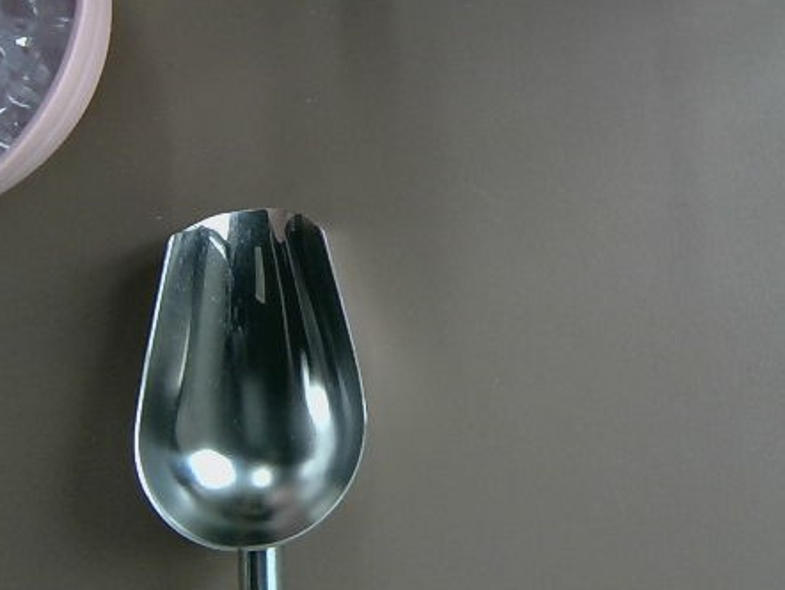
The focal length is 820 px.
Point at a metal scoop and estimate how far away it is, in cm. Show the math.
Position in the image: (256, 395)
Edges: (134, 435), (364, 435)
Apparent span = 364 - 134 = 230 px
True span ≈ 9.9 cm
Distance from the camera = focal length * true span / apparent span = 820 * 9.9 / 230 = 35.3 cm
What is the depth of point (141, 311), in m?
0.39
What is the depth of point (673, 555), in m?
0.39
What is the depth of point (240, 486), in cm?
35.7
